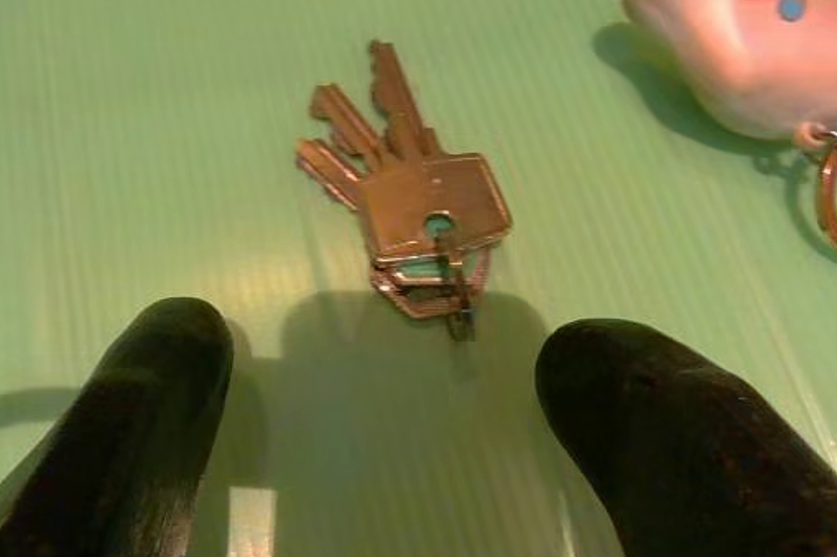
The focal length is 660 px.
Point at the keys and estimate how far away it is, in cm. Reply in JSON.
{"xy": [403, 199], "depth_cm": 12.8}
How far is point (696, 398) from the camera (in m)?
0.072
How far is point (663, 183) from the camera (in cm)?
13.5
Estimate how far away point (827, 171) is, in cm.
12.2
